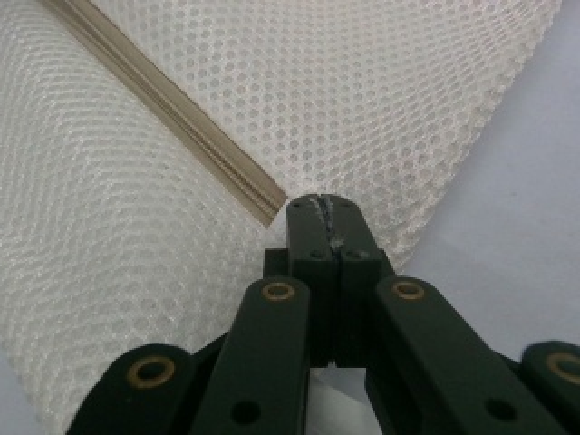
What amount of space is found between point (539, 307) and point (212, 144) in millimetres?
96

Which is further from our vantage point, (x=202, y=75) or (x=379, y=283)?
(x=202, y=75)

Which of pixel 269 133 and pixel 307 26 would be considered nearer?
pixel 269 133

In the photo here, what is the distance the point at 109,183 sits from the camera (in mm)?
100

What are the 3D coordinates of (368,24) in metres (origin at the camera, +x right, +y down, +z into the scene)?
(0.028, -0.067, 0.136)

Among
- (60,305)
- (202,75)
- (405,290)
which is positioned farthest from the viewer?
(202,75)

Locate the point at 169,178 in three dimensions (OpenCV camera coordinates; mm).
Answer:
(-31, -10, 102)

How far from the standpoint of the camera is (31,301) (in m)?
0.093

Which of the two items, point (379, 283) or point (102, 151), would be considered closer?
point (379, 283)

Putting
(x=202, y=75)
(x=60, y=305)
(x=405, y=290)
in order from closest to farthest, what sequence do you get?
(x=405, y=290) → (x=60, y=305) → (x=202, y=75)

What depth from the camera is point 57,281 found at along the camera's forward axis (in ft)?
0.308

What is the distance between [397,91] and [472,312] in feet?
0.209

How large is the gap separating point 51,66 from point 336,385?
0.406ft

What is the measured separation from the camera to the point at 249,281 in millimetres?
91

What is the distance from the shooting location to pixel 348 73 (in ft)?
0.402

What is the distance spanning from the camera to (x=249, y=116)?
0.361ft

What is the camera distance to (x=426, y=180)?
0.103m

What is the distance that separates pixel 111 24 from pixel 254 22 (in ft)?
0.162

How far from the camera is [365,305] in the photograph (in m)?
0.073

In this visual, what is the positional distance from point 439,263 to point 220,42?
94 mm

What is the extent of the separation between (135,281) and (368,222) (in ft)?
0.183

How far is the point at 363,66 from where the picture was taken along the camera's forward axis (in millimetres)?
125

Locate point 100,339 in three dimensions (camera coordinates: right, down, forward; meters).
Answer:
(-0.041, 0.026, 0.085)
